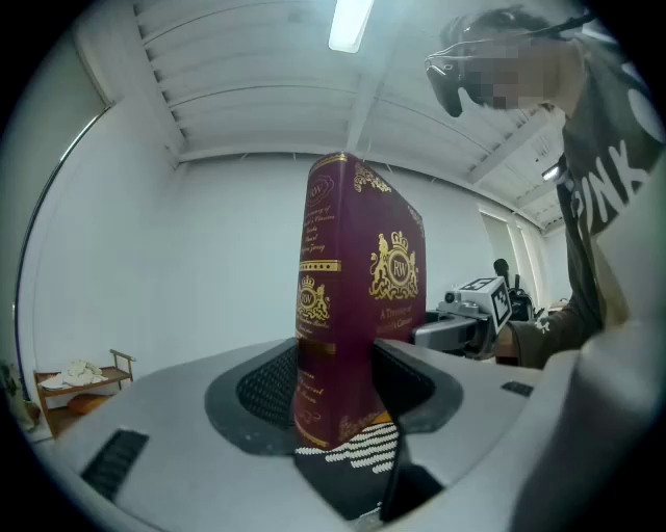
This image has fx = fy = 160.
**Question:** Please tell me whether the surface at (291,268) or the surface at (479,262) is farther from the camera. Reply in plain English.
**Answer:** My answer is the surface at (479,262).

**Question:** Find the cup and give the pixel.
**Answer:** No cup in view, so I can't say.

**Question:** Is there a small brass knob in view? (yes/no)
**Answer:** No

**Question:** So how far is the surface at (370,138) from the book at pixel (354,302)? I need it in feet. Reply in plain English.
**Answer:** I get 7.1 ft.

